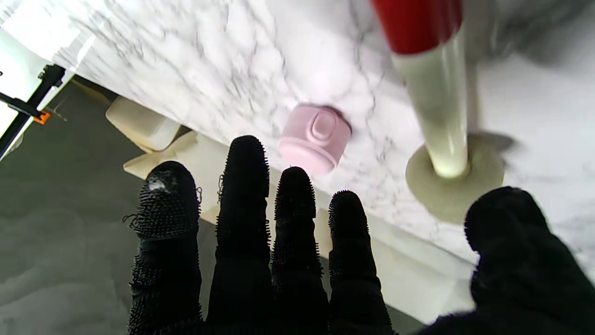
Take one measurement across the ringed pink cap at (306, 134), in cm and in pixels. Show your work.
Real span ≈ 5.9 cm
Edges: (286, 125), (343, 151)
Apparent span = sqrt((343 - 286)^2 + (151 - 125)^2) = 63 px
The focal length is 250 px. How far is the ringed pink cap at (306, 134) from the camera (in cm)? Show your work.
Depth = focal length * real span / apparent span = 250 * 5.9 / 63 = 23.4 cm
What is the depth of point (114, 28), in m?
0.262
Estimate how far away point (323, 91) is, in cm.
20.9
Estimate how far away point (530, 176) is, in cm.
19.2
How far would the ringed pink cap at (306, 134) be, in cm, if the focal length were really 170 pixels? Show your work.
Depth = focal length * real span / apparent span = 170 * 5.9 / 63 = 15.9 cm
